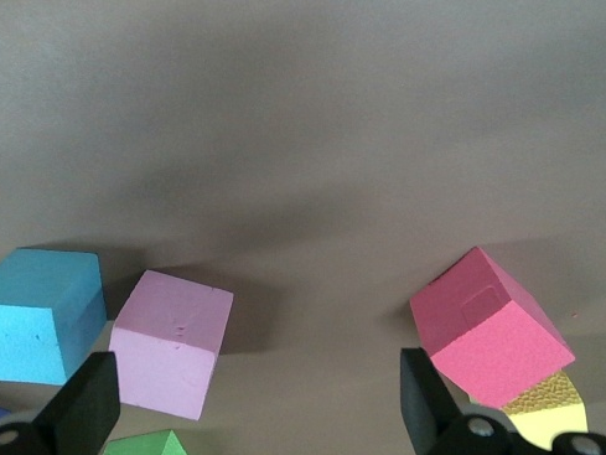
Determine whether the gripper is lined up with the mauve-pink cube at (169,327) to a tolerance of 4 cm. No.
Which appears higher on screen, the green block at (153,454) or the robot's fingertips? The robot's fingertips are higher in the shot.
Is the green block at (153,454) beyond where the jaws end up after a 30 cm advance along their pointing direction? No.
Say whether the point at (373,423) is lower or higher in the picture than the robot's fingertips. In the picture, the point at (373,423) appears lower than the robot's fingertips.
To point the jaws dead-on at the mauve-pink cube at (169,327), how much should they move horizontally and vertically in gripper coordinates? Move 6.2 cm to the left and 4.3 cm down.
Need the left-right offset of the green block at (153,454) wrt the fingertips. Best guess: 9.6 cm to the left.
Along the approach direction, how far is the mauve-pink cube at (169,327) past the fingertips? It's 12.1 cm.
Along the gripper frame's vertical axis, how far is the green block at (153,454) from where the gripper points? 17.9 cm down.
